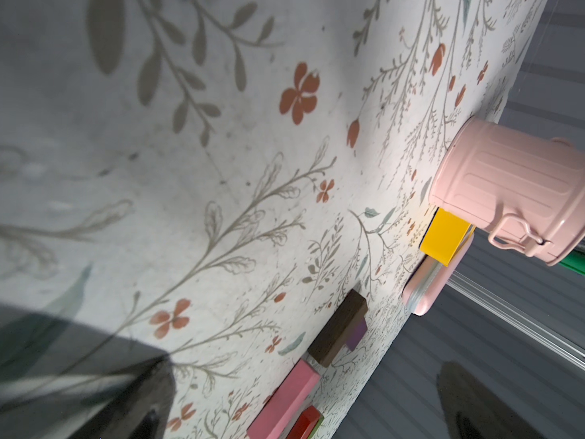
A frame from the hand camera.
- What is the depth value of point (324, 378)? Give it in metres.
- 0.309 metres
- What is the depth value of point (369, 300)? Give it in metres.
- 0.292 metres
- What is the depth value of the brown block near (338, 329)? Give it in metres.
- 0.211 metres
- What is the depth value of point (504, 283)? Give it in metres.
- 0.696 metres
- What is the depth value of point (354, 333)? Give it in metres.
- 0.246 metres
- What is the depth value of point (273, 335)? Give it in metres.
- 0.153 metres
